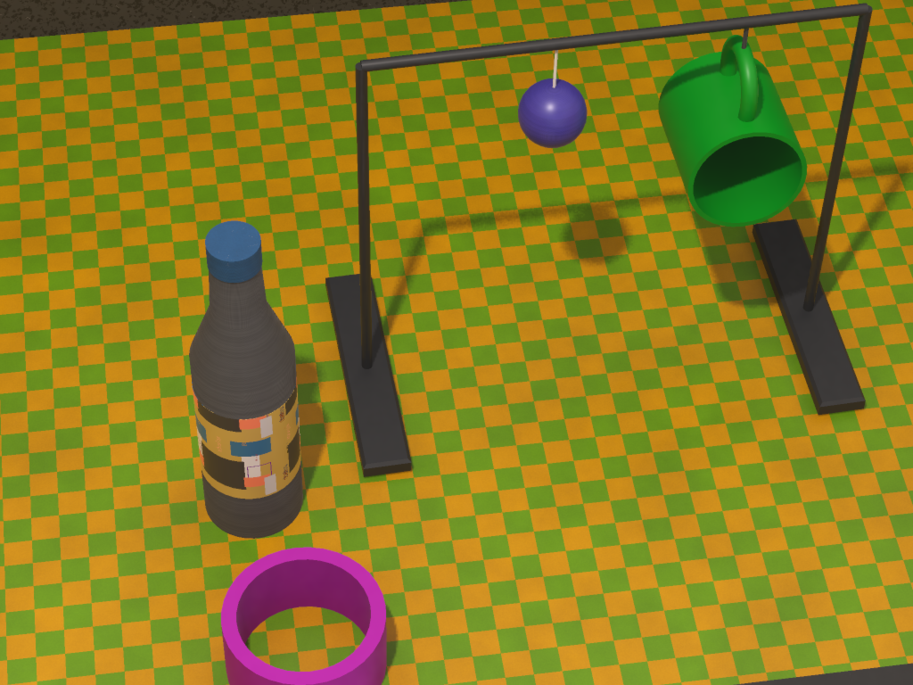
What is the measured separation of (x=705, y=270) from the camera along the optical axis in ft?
5.173

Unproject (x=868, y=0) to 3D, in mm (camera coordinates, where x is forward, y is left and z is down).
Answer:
(1755, -306, -253)

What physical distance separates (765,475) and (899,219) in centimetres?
24.5

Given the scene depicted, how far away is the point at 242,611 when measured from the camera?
1354 millimetres

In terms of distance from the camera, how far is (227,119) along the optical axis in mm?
1663

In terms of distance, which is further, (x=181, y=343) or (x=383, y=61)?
(x=181, y=343)

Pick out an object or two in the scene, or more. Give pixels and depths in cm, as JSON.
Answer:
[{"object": "bottle", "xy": [245, 393], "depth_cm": 132.4}, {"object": "mug", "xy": [722, 116], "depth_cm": 136.7}]

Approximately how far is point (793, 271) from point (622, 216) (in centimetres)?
12.5

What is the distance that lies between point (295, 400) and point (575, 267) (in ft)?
0.935

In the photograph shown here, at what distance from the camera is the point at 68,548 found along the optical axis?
1.422m

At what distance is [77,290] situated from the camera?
1.556 m

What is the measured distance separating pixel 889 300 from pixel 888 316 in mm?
14

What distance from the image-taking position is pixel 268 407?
1340mm

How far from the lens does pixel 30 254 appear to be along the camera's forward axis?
1.576 metres

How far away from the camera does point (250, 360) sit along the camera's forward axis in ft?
4.313

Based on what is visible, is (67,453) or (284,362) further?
(67,453)

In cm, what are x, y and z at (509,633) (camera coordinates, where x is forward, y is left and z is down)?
(138.7, -3.1, 17.1)

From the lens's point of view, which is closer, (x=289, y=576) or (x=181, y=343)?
(x=289, y=576)
